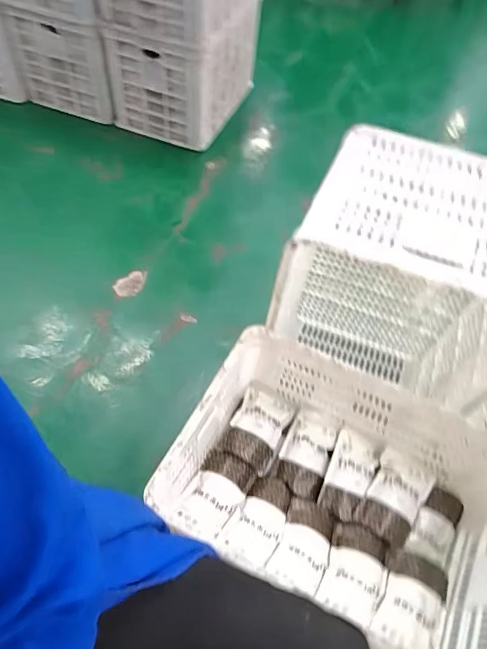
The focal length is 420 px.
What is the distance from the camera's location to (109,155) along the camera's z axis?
6.063 ft

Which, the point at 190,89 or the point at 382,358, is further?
the point at 190,89

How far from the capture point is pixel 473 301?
1.082 metres

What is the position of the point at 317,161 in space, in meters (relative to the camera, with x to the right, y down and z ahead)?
(0.266, -0.590, 1.740)

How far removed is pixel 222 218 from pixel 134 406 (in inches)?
32.74

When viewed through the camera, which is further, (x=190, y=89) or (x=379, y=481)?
(x=190, y=89)

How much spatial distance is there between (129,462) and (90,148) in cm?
143.3

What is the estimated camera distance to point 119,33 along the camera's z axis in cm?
170.1

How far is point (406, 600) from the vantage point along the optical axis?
756mm

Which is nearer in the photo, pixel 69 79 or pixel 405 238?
pixel 405 238

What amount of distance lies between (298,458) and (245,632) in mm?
515

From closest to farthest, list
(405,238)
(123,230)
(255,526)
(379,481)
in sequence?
(405,238)
(255,526)
(379,481)
(123,230)

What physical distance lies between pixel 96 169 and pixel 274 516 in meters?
1.541

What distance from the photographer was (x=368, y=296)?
3.937 ft

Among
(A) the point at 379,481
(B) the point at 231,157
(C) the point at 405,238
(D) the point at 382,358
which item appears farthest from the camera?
(B) the point at 231,157

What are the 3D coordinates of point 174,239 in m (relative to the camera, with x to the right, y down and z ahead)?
(-0.266, -0.295, 1.610)

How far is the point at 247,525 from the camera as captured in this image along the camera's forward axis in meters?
0.822

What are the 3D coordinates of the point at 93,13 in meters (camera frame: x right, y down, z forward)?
(-0.553, -1.096, 1.686)

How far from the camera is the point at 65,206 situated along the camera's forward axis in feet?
5.651

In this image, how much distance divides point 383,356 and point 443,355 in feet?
0.640

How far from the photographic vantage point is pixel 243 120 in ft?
6.479

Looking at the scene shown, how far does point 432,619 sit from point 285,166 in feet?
5.136

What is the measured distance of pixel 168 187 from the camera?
1745 millimetres
